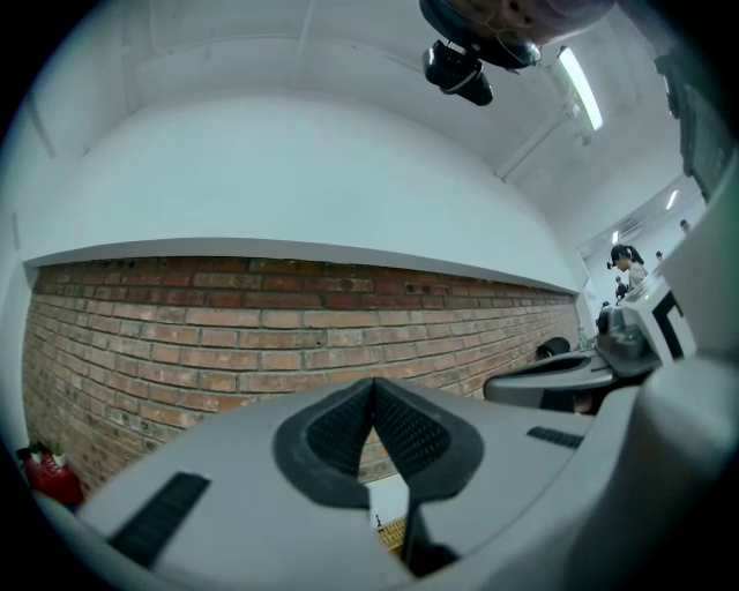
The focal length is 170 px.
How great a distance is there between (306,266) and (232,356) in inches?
13.29

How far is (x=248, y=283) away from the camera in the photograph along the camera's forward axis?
1.482 feet

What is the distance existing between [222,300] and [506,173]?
2.578 metres

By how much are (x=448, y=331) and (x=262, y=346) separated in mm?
630

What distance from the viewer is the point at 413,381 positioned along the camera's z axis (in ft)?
1.697

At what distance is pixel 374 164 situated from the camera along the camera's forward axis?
627 mm

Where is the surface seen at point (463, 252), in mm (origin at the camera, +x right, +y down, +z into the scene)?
(356, -161, 613)

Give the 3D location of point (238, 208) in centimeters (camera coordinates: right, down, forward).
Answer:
(-34.7, -22.6, 36.6)

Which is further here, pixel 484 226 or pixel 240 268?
pixel 484 226

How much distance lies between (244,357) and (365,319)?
1.187 feet

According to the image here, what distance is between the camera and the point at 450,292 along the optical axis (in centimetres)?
71.3

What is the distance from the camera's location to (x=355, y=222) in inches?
18.69

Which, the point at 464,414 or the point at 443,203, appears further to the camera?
the point at 443,203

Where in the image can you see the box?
[393,535]

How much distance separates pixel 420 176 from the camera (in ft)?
2.370

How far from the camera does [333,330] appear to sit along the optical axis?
0.493 m

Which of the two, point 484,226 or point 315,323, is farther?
point 484,226

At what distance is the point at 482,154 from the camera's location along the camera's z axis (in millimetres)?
1517
